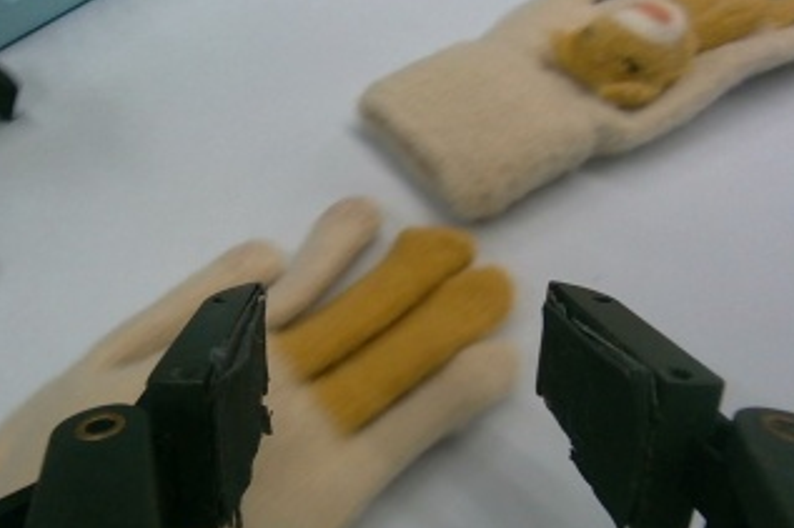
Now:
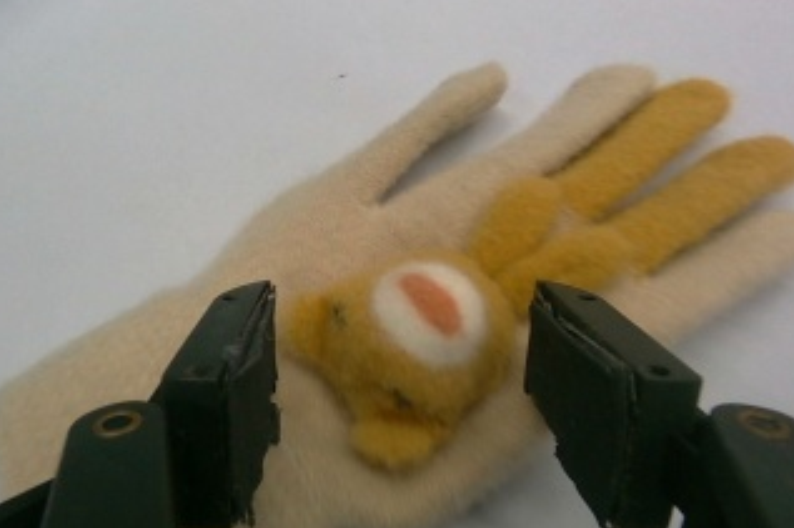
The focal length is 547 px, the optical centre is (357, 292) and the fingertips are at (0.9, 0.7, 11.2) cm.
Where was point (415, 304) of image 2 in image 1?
[645, 11]
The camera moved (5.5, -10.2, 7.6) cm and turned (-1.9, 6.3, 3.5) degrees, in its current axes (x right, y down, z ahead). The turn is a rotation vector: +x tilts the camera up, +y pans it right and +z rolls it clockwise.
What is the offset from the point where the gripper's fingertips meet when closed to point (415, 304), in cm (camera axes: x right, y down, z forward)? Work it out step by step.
Same point in image 1: (645, 11)
Lens distortion: small
Corrected for the turn = (645, 11) rotated by (1.9, -6.3, -3.5) degrees = (559, -13)
Shift in y = -13 - 304 = -317 px
Pixels from centre = -13 - 292 = -305 px
Depth = (focal length * move down - pixels from centre * move ahead) / shift = (547 * (-10.2) - (-305) * 7.6) / (-317) = (-5579.4 - (-2318)) / (-317) = -3261.4 / (-317) = 10.3 cm
Right of the camera = (x - centre x) * depth / focal length = (415 - 357) * 10.3 / 547 = 1.1 cm
Down from the camera = (y - centre y) * depth / focal length = (304 - 292) * 10.3 / 547 = 0.2 cm
From the fingertips = (right, down, depth) - fingertips = (1.1, 0.2, 10.3) - (0.9, 0.7, 11.2) = (0.2, -0.5, -0.9) cm
Would closing now pinch that exact spot? yes
